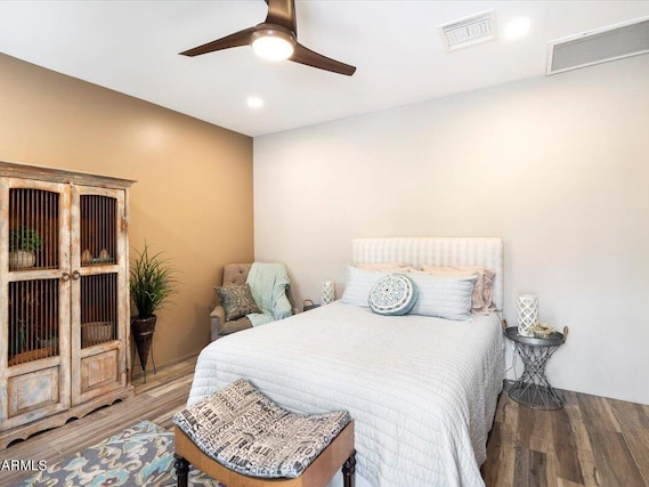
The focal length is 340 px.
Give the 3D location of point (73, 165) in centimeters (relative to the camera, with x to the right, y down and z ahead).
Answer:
(-210, -65, 292)

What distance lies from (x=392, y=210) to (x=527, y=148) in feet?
4.36

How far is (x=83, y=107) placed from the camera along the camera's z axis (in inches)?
117

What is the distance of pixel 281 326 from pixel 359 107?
2.44 metres

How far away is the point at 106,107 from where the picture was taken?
312 cm

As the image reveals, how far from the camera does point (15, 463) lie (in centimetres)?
209

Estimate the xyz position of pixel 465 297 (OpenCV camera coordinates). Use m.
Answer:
(1.10, 0.41, 2.64)

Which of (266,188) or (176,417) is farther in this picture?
(266,188)

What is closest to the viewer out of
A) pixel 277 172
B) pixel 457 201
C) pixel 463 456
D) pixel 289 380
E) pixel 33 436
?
pixel 463 456

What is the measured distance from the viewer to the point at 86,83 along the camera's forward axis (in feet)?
9.76

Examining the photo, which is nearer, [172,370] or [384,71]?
[384,71]

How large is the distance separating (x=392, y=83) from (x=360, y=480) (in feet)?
9.66

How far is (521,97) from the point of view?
2.96 meters

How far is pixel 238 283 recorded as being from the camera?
4.13m

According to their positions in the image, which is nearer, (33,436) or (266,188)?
(33,436)

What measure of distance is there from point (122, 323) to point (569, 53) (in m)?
4.08

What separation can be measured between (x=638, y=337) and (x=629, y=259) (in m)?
0.59

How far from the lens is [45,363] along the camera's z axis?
2418mm

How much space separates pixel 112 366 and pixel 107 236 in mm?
1058

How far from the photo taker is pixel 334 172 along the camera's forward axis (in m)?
4.01

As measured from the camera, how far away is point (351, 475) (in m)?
1.52

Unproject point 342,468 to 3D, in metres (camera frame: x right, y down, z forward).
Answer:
(0.08, 0.98, 1.49)

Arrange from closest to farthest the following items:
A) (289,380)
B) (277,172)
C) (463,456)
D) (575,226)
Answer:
(463,456) < (289,380) < (575,226) < (277,172)
